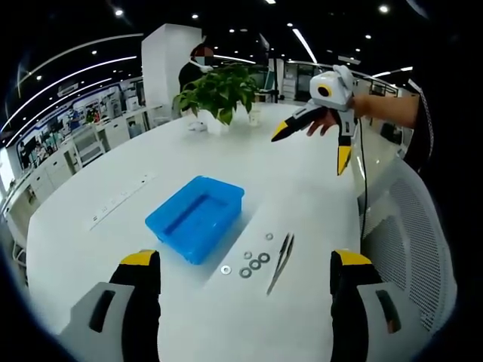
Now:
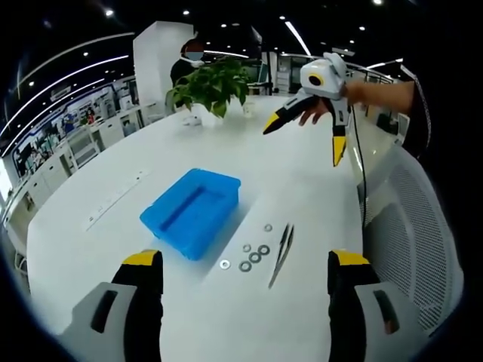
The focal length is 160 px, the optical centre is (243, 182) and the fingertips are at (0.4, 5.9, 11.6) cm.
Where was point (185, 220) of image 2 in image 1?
[188, 225]
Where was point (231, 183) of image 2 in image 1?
[235, 192]
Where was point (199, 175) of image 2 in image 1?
[204, 182]
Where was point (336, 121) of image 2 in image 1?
[342, 131]
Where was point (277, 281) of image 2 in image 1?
[275, 288]
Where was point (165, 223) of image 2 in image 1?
[169, 227]
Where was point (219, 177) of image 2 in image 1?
[223, 185]
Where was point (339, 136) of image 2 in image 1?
[344, 146]
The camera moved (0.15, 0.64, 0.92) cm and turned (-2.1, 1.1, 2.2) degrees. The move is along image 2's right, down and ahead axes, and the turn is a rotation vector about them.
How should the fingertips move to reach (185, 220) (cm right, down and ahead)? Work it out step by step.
Match in image 1: (188, 225)
Lens distortion: small
With the camera's turn undone = (188, 225) rotated by (2.1, -1.1, -2.2) degrees = (187, 221)
Parallax in x = 187 - 185 = 2 px, too small to triangulate
Depth by eye ≈ 28.8 cm
Right of the camera ≈ -11.3 cm
Down from the camera ≈ 7.4 cm
Offset = (right, down, depth) - fingertips = (-11.3, 7.4, 28.8) - (0.4, 5.9, 11.6) = (-11.7, 1.5, 17.2) cm
Between the fingers? no
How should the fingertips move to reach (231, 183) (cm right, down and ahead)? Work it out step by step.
Match in image 1: (235, 192)
Lens distortion: small
With the camera's turn undone = (235, 192) rotated by (2.1, -1.1, -2.2) degrees = (232, 186)
Parallax in y = 186 - 183 = 3 px, too small to triangulate
Depth by eye ≈ 30.8 cm
Right of the camera = (x - centre x) · depth / focal length = (231 - 243) · 30.8 / 160 = -2.3 cm
Down from the camera = (y - centre y) · depth / focal length = (183 - 182) · 30.8 / 160 = 0.2 cm
Offset = (right, down, depth) - fingertips = (-2.3, 0.2, 30.8) - (0.4, 5.9, 11.6) = (-2.7, -5.7, 19.2) cm
Between the fingers? no
